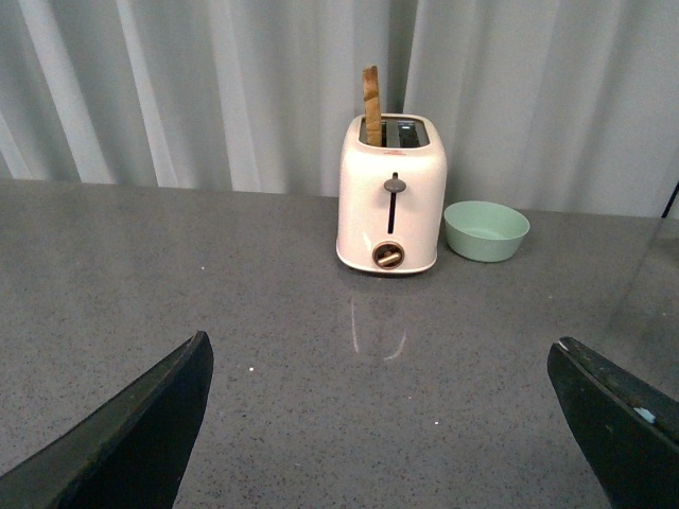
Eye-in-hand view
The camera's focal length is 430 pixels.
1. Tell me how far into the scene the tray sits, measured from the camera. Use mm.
can't see any tray
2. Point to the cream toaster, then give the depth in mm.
column 390, row 196, 480 mm
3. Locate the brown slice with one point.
column 371, row 104
